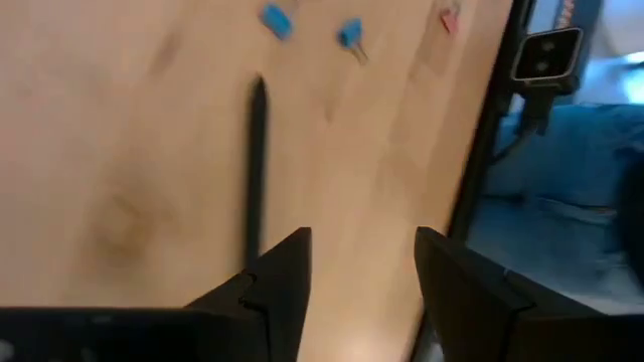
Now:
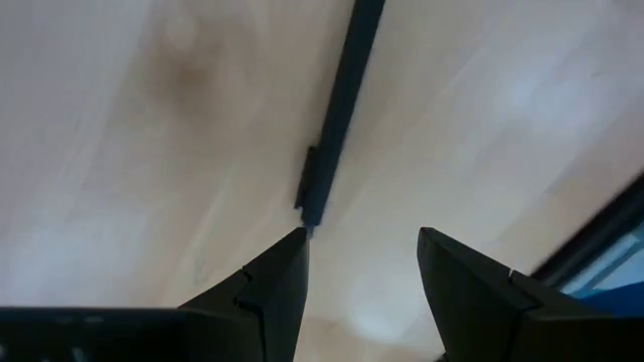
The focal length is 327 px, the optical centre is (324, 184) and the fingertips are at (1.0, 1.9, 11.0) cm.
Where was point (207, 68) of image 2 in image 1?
[140, 243]
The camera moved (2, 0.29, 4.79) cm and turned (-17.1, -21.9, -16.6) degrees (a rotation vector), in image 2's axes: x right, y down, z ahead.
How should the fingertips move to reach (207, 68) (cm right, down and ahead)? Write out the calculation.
Match in image 1: (140, 243)
Lens distortion: small
Without the rotation = (140, 243) rotated by (17.1, 21.9, 16.6) degrees = (285, 112)
Shift in x = 285 - 207 = 78 px
Pixels from centre = 285 - 324 = -39 px
Depth = (focal length * move right - pixels from centre * move ahead) / shift = (327 * 2 - (-39) * 4.79) / 78 = (654 - (-186.81)) / 78 = 840.81 / 78 = 10.8 cm
Right of the camera = (x - centre x) * depth / focal length = (207 - 324) * 10.8 / 327 = -3.9 cm
Down from the camera = (y - centre y) * depth / focal length = (68 - 184) * 10.8 / 327 = -3.8 cm
Offset = (right, down, depth) - fingertips = (-3.9, -3.8, 10.8) - (1.0, 1.9, 11.0) = (-4.9, -5.7, -0.2) cm
If I closed now, would that point be between the fingertips? no
